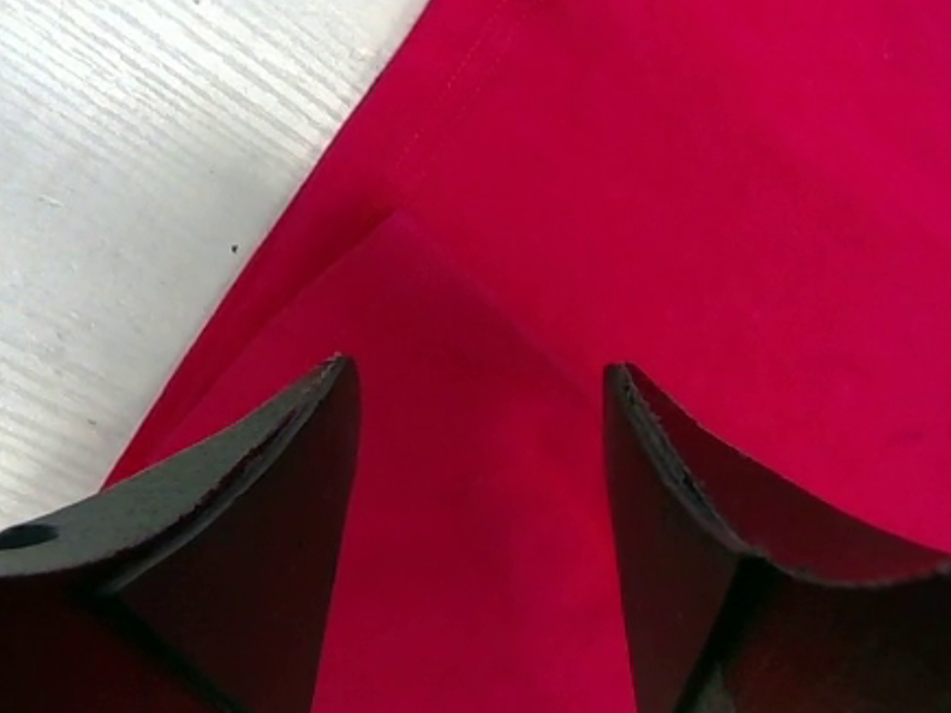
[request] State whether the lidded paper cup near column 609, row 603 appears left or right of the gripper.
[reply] not in view
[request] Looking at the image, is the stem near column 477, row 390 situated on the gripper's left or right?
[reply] no stem in view
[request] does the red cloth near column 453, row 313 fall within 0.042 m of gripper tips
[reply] no
